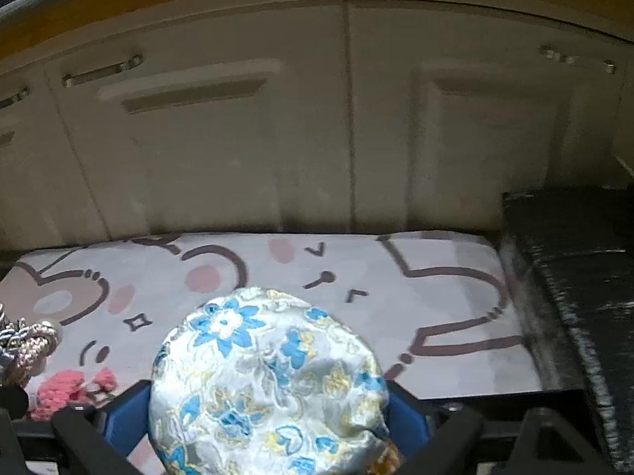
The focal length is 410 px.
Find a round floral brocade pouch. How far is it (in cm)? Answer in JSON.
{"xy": [269, 399], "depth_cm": 11.8}
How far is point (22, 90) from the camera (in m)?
0.399
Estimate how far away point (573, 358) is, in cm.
27.4
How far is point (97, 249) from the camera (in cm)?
56.1
